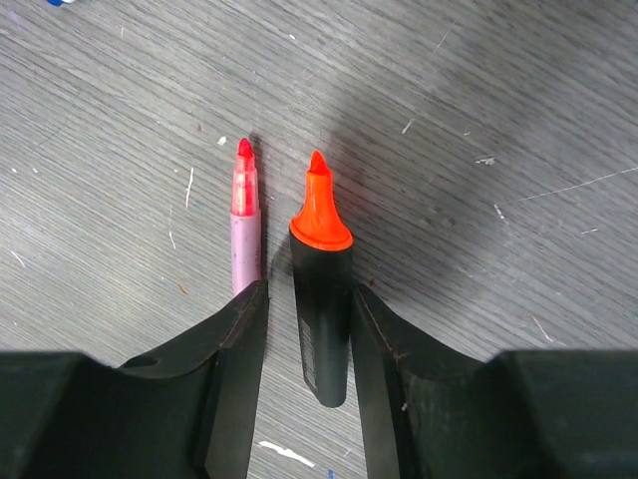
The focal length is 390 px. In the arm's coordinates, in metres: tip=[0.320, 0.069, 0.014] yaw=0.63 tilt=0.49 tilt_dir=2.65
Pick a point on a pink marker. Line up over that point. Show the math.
Pink marker: pixel (244, 209)
Going straight down, the gripper lands at: (307, 290)
Offset right in the picture ≈ -0.021 m
Offset up in the picture ≈ 0.032 m
Picture right, in the arm's axes = (cos(yaw), sin(yaw)) = (cos(0.63), sin(0.63)) = (0.808, 0.589)
Picture up, in the arm's axes = (-sin(yaw), cos(yaw)) = (-0.589, 0.808)
Move = offset right × picture right + offset up × picture up = -0.021 × (0.808, 0.589) + 0.032 × (-0.589, 0.808) = (-0.036, 0.013) m
Target = tip + move = (0.320, 0.069) + (-0.036, 0.013) = (0.284, 0.082) m
Distance to move = √((-0.036)² + 0.013²) = 0.038 m
Already lined up (within 0.02 m)? 0.038 ≥ 0.02, so no
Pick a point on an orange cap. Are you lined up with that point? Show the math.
Orange cap: pixel (317, 227)
Going straight down, the gripper lands at: (307, 290)
Offset right in the picture ≈ 0.008 m
Offset up in the picture ≈ 0.033 m
Picture right, in the arm's axes = (cos(yaw), sin(yaw)) = (cos(0.63), sin(0.63)) = (0.808, 0.589)
Picture up, in the arm's axes = (-sin(yaw), cos(yaw)) = (-0.589, 0.808)
Move = offset right × picture right + offset up × picture up = 0.008 × (0.808, 0.589) + 0.033 × (-0.589, 0.808) = (-0.013, 0.031) m
Target = tip + move = (0.320, 0.069) + (-0.013, 0.031) = (0.307, 0.100) m
Distance to move = √((-0.013)² + 0.031²) = 0.034 m
Lined up (within 0.02 m)? 0.034 ≥ 0.02, so no
